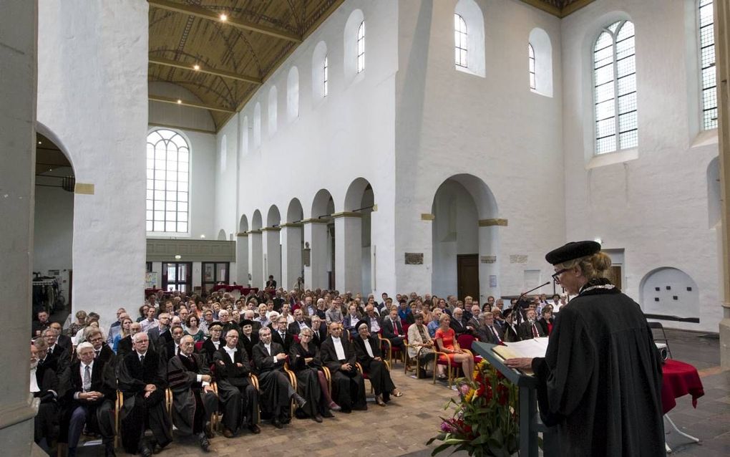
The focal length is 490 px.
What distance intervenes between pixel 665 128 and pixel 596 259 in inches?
558

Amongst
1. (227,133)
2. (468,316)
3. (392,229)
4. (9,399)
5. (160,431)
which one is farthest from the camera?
(227,133)

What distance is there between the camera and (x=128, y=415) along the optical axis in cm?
521

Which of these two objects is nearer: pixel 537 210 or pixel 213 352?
pixel 213 352

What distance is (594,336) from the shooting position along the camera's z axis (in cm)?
216

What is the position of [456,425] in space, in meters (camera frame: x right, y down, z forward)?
(0.64, 1.36, 3.42)

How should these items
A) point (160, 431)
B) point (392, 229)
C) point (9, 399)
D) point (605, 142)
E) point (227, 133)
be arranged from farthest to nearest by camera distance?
1. point (227, 133)
2. point (605, 142)
3. point (392, 229)
4. point (160, 431)
5. point (9, 399)

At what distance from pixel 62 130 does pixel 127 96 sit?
1493 millimetres

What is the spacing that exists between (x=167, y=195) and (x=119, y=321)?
22.7m

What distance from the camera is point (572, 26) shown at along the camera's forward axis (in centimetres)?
1673

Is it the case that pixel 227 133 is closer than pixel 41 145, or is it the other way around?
pixel 41 145

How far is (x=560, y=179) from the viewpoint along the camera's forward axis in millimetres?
16766

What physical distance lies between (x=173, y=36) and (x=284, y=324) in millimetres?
19159

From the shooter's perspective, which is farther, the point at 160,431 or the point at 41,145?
the point at 41,145

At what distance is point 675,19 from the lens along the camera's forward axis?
13734mm

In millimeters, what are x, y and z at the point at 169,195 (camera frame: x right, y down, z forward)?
(-11737, -1953, 29500)

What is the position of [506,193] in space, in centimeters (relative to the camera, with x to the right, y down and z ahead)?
(447, -110, 1555)

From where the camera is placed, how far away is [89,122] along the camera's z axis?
10234 millimetres

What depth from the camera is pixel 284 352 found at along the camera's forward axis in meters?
6.89

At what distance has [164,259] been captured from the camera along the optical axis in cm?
2364

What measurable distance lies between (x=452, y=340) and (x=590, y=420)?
20.1 ft

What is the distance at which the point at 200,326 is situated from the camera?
8.86 meters

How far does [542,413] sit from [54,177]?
25.5 metres
